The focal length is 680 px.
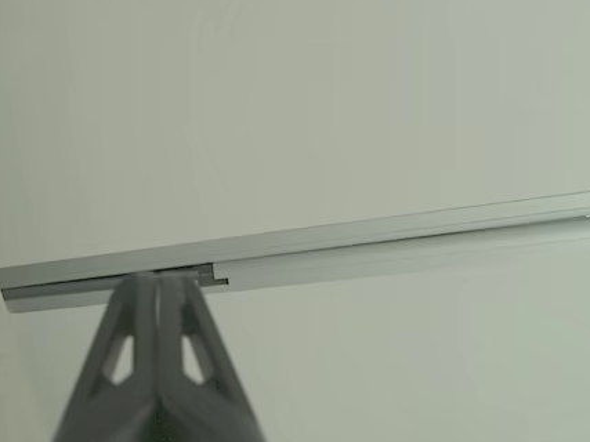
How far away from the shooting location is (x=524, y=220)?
0.773 meters

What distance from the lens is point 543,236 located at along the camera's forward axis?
782mm

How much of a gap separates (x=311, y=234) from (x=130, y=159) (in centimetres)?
21.0

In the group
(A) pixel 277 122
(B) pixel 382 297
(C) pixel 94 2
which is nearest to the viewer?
(C) pixel 94 2

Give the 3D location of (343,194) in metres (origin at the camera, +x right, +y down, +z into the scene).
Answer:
(0.048, -0.028, 0.733)

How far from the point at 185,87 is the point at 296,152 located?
131 mm

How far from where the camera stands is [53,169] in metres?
0.682

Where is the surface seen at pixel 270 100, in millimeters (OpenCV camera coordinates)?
(-26, -120, 685)

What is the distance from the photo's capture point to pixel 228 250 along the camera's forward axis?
0.744 metres

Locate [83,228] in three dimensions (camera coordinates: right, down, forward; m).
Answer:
(-0.229, 0.008, 0.712)

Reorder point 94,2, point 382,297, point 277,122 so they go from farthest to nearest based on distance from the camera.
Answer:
point 382,297
point 277,122
point 94,2

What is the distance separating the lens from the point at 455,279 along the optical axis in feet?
2.590

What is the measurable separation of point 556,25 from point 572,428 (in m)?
0.494

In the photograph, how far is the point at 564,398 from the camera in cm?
87.1

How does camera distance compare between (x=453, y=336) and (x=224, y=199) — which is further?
(x=453, y=336)

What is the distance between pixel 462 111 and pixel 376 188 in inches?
4.38

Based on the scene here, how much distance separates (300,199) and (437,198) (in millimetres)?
143

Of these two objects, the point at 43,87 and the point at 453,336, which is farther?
the point at 453,336

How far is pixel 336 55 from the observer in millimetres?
676

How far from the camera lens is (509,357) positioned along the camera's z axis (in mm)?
838

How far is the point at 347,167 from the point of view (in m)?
0.723

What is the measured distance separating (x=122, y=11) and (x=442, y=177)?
1.198 ft

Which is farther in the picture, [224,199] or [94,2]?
[224,199]
